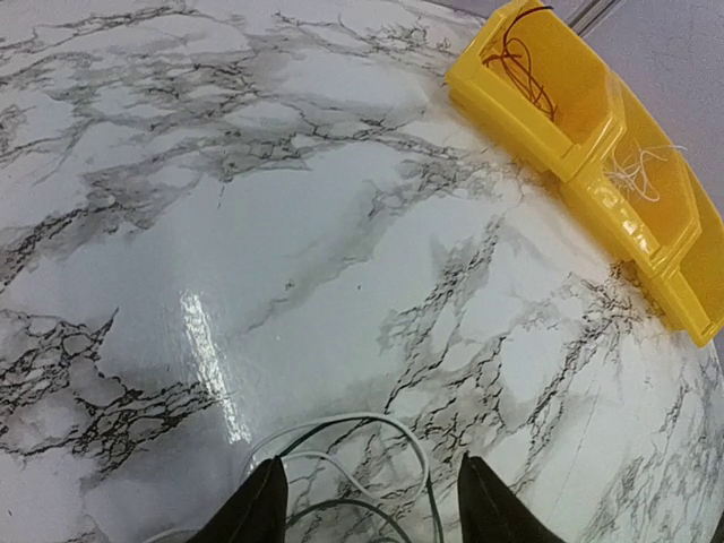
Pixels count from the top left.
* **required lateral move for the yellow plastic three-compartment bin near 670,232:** Right
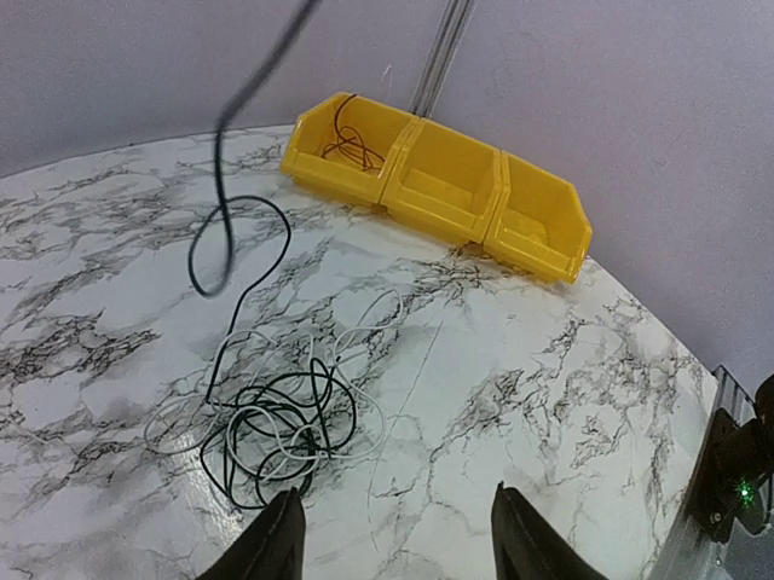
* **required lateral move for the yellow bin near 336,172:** Left
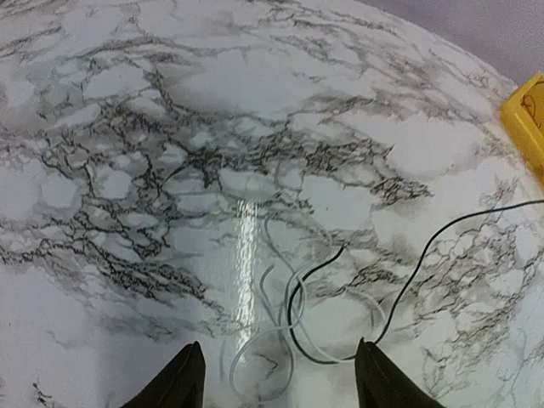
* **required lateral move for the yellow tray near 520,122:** Right
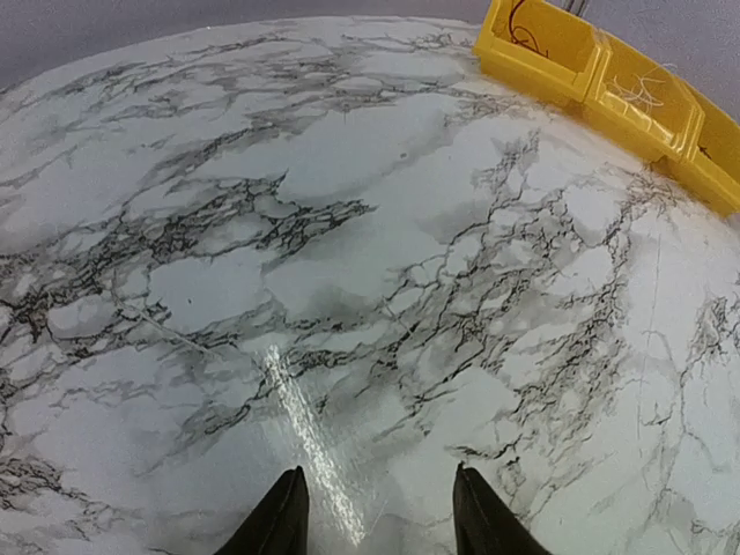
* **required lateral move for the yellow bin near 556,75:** Right
